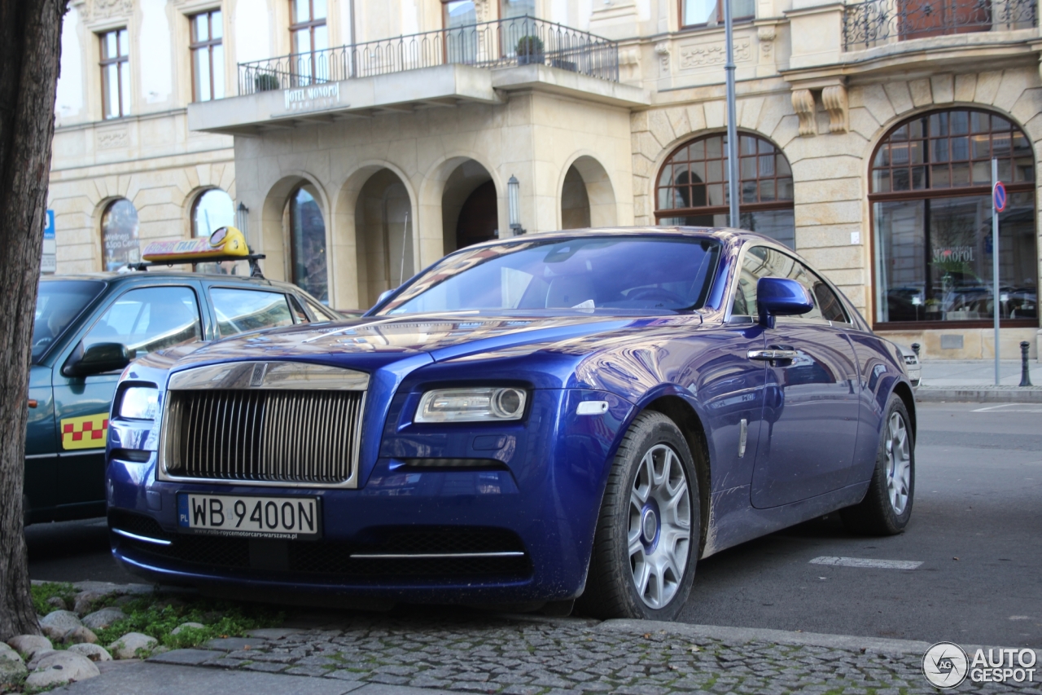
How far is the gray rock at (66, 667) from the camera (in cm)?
359.8
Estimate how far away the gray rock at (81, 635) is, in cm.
406.6
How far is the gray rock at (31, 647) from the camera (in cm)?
390.8
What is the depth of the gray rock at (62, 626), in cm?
422.7
